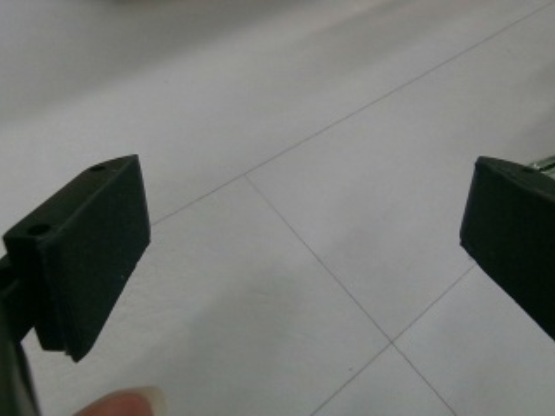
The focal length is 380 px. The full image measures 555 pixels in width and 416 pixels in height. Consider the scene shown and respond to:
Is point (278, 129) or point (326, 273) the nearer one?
point (326, 273)

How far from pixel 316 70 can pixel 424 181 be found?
9.1 cm

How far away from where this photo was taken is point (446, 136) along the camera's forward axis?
0.634 ft

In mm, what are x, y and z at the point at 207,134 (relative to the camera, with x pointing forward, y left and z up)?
(184, 34, 36)

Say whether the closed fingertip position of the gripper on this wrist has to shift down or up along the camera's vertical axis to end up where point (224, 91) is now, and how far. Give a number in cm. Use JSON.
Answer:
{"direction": "up", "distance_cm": 5.8}

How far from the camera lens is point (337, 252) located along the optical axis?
15.2cm

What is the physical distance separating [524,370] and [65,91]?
23.9 centimetres

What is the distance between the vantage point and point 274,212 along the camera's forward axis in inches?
6.36

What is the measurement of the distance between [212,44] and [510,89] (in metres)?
0.178

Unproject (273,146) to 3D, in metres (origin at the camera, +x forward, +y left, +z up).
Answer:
(0.182, 0.002, 0.030)

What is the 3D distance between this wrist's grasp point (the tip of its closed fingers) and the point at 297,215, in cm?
5.4

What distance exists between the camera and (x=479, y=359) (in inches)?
5.19

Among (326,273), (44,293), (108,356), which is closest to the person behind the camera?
(44,293)

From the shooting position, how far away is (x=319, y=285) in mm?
144

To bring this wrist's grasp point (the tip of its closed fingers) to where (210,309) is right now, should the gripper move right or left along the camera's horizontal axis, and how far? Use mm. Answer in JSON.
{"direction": "left", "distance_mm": 30}

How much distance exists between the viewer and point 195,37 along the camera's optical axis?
227 mm

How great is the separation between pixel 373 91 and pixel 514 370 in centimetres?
14.9

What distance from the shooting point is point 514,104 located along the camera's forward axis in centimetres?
21.0

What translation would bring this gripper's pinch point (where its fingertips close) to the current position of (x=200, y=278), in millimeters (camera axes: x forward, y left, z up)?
(36, 35, -31)

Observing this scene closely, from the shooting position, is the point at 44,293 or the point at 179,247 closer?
the point at 44,293

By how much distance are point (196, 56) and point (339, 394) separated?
0.618 ft

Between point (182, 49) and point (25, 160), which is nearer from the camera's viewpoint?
point (25, 160)

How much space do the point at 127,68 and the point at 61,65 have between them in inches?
1.41

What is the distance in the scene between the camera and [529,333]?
0.138 meters

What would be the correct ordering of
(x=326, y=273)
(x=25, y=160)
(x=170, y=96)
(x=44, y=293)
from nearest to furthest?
(x=44, y=293) < (x=326, y=273) < (x=25, y=160) < (x=170, y=96)

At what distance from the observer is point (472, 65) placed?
0.748 ft

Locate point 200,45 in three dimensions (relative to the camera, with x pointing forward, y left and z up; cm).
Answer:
(22.3, 4.6, 9.6)
